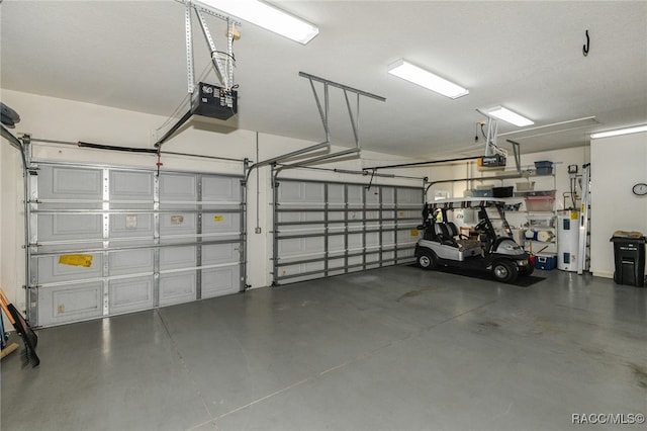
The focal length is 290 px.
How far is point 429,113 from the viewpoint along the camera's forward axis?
4723 millimetres

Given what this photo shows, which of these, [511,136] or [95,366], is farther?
[511,136]

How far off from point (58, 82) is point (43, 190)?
4.79 ft

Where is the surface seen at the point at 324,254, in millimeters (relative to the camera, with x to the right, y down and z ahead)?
(12, 909, 6688)

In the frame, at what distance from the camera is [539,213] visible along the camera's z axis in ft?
25.9

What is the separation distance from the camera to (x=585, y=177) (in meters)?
6.88

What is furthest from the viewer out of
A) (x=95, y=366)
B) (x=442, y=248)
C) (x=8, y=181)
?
(x=442, y=248)

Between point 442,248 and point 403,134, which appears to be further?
point 442,248

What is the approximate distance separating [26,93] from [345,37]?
4267 millimetres

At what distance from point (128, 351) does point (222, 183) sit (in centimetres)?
302

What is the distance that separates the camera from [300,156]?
6062 mm

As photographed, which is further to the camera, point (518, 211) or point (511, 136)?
point (518, 211)

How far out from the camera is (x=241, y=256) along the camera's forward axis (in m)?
5.53

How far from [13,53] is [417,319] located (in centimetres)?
546

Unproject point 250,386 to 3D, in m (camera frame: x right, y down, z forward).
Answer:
(-0.65, 1.52, 2.54)

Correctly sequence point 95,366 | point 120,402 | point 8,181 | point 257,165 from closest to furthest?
point 120,402
point 95,366
point 8,181
point 257,165

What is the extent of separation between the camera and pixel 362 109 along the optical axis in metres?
4.57

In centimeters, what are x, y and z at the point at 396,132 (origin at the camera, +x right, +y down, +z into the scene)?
(150, -171, 588)

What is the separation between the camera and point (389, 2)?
7.01 feet

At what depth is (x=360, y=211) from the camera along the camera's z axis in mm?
7379

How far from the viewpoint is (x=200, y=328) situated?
12.6ft

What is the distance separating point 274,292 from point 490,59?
15.7 ft

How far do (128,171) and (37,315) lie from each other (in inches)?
88.7
